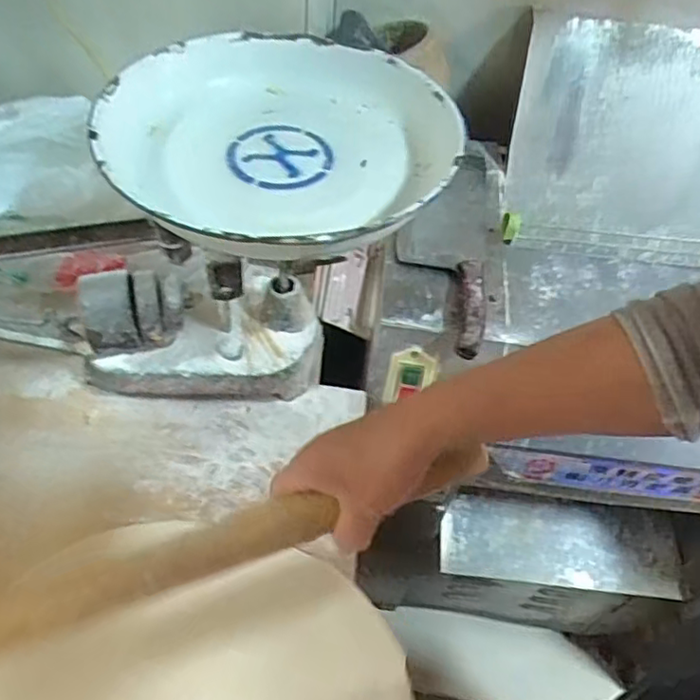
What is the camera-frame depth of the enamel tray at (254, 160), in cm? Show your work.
Opposite edges: (88, 137), (464, 153)
True span across the view ≈ 29.0 cm
Apparent span = sqrt((464 - 88)^2 + (153 - 137)^2) = 376 px
Focal length ≈ 630 px
Distance from the camera = focal length * true span / apparent span = 630 * 29.0 / 376 = 48.6 cm
